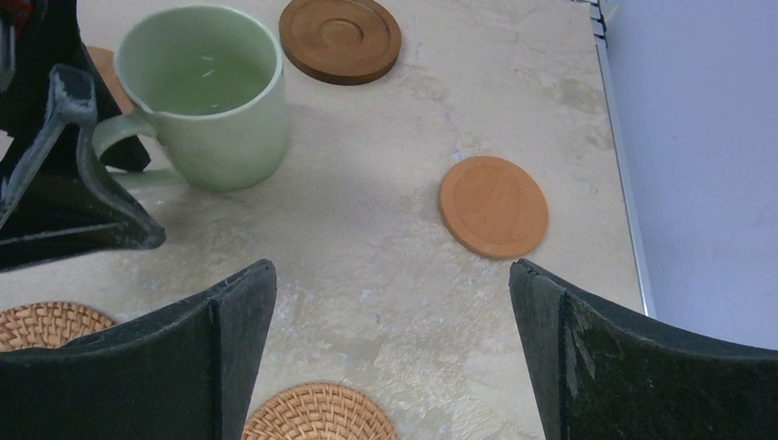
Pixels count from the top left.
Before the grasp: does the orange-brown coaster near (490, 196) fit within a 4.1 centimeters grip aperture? No
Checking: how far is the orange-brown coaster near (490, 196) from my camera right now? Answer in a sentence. I'd estimate 31.6 centimeters.
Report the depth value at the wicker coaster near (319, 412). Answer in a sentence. I'd estimate 23.2 centimeters.
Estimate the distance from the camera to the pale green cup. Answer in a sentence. It's 25.7 centimeters away.
